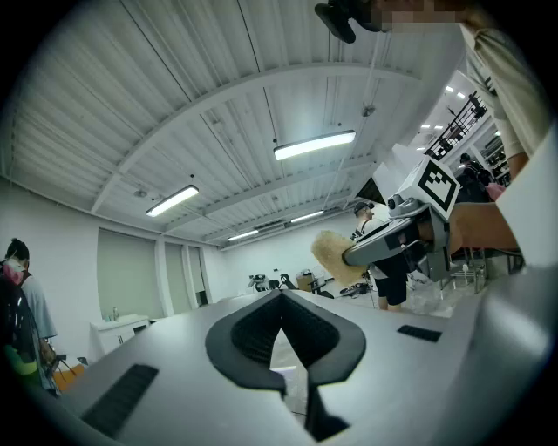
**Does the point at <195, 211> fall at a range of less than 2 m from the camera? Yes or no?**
No

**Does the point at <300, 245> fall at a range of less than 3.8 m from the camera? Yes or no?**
No

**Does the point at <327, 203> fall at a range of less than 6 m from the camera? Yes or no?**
Yes

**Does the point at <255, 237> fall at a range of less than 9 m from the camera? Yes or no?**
Yes

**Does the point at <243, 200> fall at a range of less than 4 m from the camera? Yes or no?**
Yes

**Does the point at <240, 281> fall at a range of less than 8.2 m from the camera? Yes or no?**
Yes

